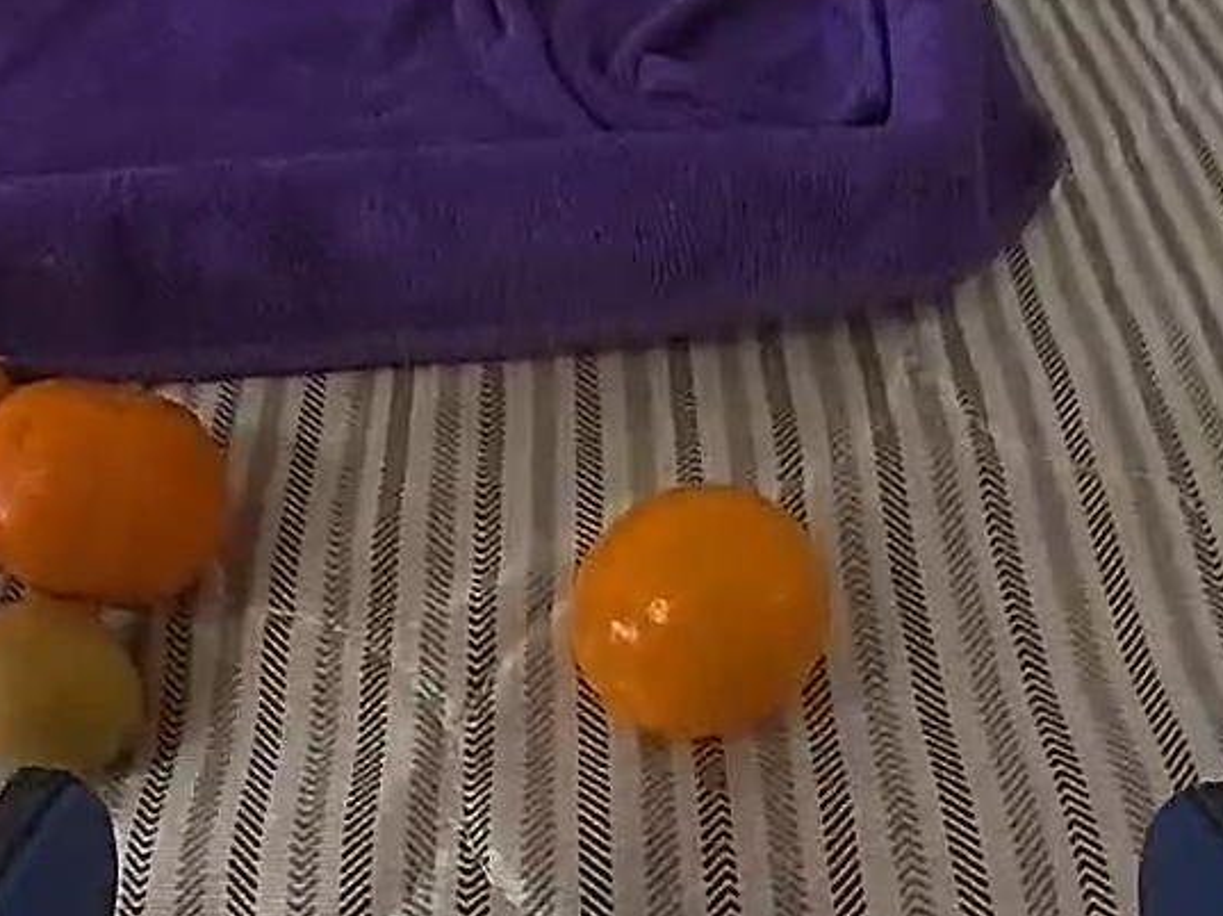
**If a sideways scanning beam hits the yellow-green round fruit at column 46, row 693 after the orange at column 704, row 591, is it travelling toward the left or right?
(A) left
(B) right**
(A) left

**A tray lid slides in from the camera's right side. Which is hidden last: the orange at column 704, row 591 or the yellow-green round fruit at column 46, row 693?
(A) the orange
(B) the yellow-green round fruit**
(B) the yellow-green round fruit

